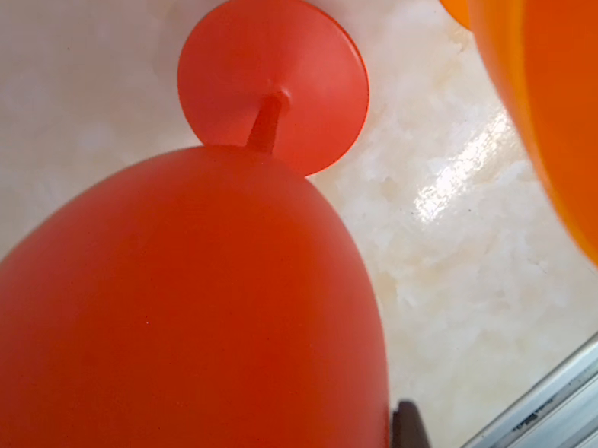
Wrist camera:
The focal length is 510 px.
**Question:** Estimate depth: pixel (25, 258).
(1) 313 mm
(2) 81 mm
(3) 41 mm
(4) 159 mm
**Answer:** 2

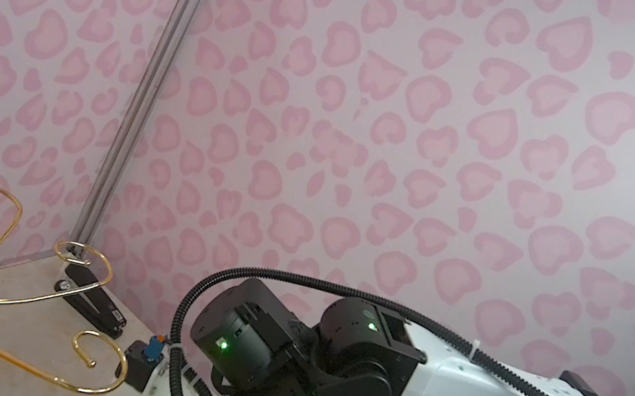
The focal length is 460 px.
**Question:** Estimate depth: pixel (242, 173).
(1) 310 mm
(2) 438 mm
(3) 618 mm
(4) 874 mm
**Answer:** 4

